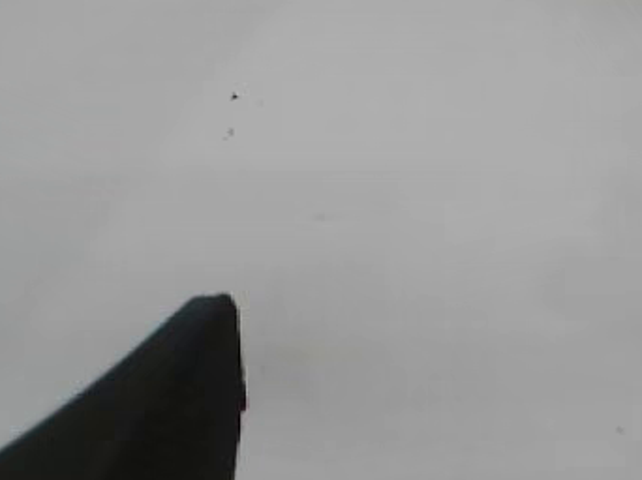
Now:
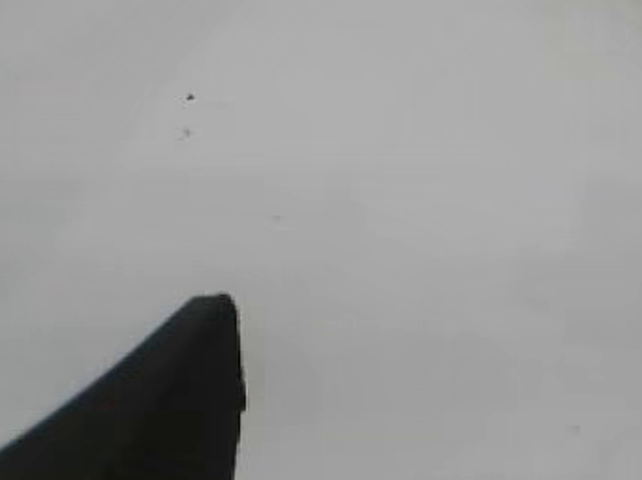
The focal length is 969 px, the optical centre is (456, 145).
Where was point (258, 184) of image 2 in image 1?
[299, 183]
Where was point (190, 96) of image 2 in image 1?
[234, 96]
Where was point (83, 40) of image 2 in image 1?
[127, 40]
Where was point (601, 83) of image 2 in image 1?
out of view
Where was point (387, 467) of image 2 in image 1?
[428, 469]
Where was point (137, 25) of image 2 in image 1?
[180, 25]
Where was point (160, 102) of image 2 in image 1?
[202, 101]
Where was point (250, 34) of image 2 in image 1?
[291, 33]
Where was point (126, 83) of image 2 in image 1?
[169, 82]
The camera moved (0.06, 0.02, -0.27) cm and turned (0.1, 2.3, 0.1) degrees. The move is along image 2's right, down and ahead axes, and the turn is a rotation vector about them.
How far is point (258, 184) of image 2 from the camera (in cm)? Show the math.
Same point in image 1: (299, 183)
Lens distortion: small
With the camera's turn undone = (299, 183) rotated by (-0.1, -2.3, -0.1) degrees = (259, 185)
Shift in x = 259 − 258 = 1 px, too small to triangulate
Estimated depth ≈ 34.3 cm
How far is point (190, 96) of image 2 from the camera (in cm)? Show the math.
Same point in image 1: (234, 96)
Lens distortion: small
With the camera's turn undone = (234, 96) rotated by (-0.1, -2.3, -0.1) degrees = (193, 98)
Shift in x = 193 − 190 = 3 px, too small to triangulate
Estimated depth ≈ 36.6 cm
